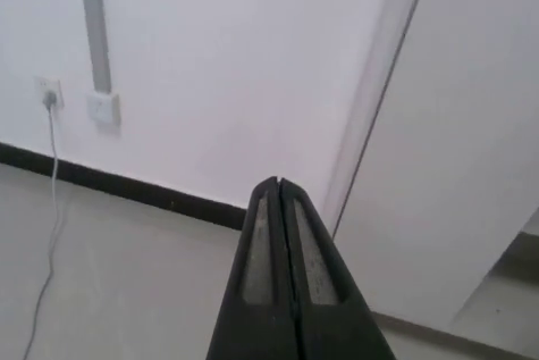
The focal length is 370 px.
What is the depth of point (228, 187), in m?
0.681
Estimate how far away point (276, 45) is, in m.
0.523
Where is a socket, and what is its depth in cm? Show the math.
Location: (104, 111)
Edges: (87, 109), (119, 109)
Size in the image = 119 - 87 = 32 px
Actual size ≈ 5.6 cm
Distance from the camera = focal length · actual size / size in the image = 370 · 5.6 / 32 = 64.8 cm
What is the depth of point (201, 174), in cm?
67.9
